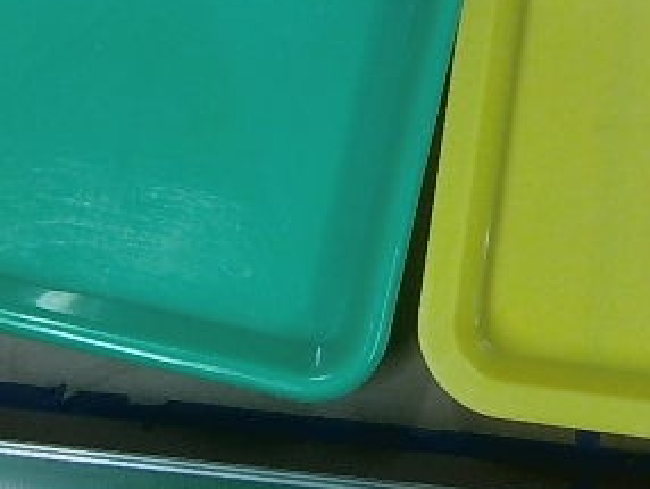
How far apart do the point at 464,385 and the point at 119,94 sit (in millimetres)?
188

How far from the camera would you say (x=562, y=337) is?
0.429 meters

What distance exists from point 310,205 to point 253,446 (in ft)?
0.332

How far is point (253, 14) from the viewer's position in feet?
1.474

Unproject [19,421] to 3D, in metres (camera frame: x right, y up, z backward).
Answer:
(-0.123, -0.072, -0.456)

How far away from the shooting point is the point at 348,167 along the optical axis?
440mm

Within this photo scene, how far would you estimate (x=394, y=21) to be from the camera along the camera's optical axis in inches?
17.30

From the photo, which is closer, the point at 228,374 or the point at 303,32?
the point at 228,374

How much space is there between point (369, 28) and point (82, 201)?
13.8cm

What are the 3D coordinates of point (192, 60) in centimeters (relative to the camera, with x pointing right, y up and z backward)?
(-5.5, 7.7, -45.2)

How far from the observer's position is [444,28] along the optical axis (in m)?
0.412

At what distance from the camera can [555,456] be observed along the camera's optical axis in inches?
16.91

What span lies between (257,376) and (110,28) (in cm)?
16.0

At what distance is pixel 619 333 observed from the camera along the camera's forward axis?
0.427 m

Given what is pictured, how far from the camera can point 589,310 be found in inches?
16.86

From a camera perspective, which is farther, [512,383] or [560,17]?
[560,17]

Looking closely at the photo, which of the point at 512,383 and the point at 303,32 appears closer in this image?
the point at 512,383

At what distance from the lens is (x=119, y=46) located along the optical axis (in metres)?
0.456

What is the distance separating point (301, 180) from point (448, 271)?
7.6 cm

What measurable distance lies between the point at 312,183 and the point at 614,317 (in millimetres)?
137

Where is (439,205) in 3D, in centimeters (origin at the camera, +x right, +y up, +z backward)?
(4.5, 1.5, -41.2)
